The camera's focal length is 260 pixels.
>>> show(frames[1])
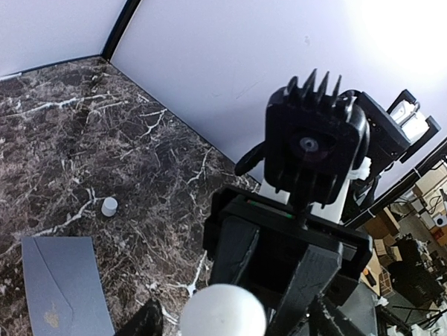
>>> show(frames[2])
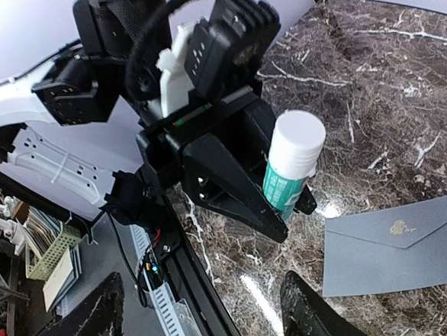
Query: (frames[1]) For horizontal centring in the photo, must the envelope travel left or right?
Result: right
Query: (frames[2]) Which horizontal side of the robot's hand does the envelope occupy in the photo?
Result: right
